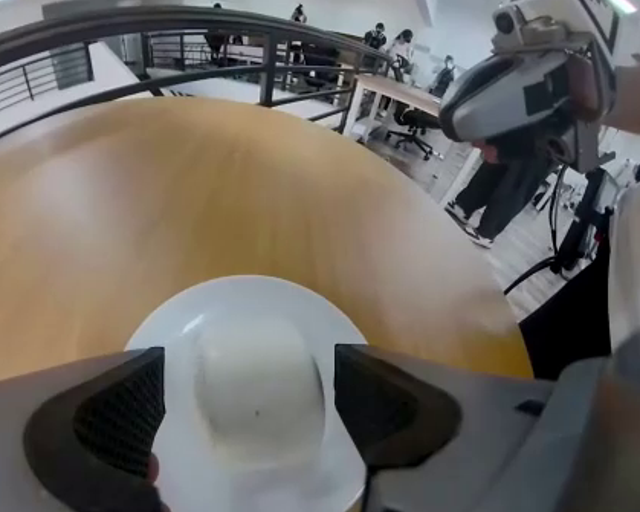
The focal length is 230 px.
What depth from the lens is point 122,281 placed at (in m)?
0.123

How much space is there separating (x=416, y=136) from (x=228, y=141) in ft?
9.871

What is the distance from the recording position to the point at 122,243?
0.140 m

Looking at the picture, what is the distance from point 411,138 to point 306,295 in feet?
10.214

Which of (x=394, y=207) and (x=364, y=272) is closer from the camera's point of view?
(x=364, y=272)

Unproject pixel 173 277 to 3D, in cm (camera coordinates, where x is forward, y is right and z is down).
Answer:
(14.1, -10.3, 1.7)

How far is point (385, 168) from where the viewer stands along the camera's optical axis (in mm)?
359

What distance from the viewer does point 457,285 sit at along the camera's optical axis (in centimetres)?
23.1

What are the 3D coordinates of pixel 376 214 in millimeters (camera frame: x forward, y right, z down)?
(263, 64, -45)

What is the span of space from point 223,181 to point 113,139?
0.216 m

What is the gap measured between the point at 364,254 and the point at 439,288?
79mm

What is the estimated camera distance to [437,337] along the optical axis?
18.4cm

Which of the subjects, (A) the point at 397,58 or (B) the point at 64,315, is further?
(A) the point at 397,58

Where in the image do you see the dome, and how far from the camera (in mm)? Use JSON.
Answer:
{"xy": [257, 381], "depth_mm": 119}

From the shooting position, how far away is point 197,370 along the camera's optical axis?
4.30 inches

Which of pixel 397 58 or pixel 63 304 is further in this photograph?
pixel 397 58

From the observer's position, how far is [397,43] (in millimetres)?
2105

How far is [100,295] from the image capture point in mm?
110
